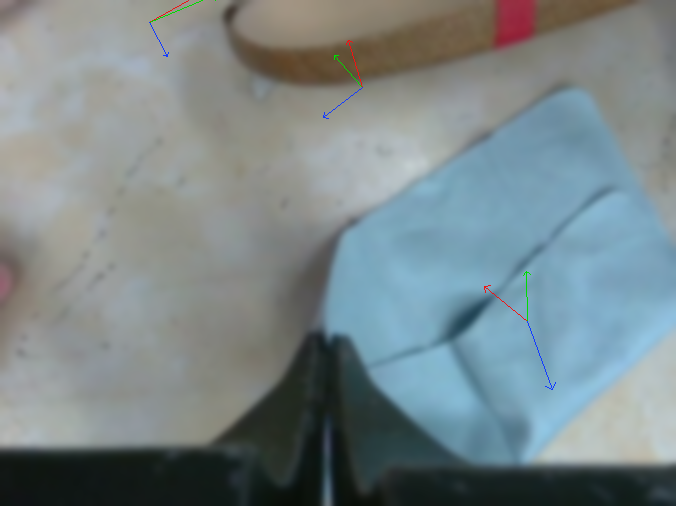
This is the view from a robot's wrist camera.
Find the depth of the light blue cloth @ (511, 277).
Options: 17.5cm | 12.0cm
17.5cm

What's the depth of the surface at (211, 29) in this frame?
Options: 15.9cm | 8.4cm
15.9cm

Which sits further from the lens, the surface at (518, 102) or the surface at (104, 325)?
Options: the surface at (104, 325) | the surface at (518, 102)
the surface at (518, 102)

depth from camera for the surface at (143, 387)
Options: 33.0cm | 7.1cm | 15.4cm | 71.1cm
15.4cm

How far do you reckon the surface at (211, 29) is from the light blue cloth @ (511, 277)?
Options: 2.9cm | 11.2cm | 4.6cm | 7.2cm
11.2cm

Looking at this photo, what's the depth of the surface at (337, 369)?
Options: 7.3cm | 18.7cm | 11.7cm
11.7cm

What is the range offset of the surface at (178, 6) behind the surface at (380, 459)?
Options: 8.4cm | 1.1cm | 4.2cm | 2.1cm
8.4cm

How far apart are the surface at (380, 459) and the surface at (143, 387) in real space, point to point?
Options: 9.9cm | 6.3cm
9.9cm

